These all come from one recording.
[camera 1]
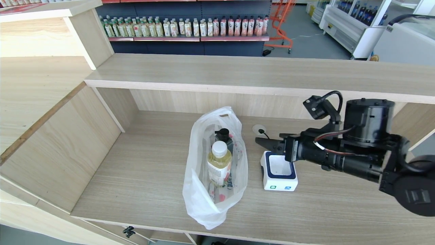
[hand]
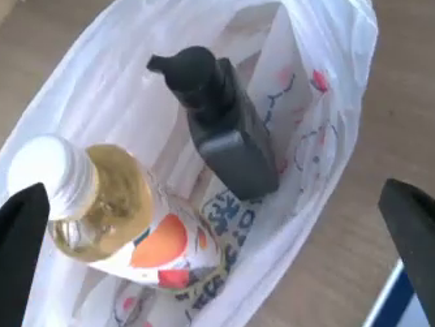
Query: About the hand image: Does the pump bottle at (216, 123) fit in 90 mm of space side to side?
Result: Yes.
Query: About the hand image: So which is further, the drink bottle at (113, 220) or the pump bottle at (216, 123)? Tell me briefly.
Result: Probably the pump bottle.
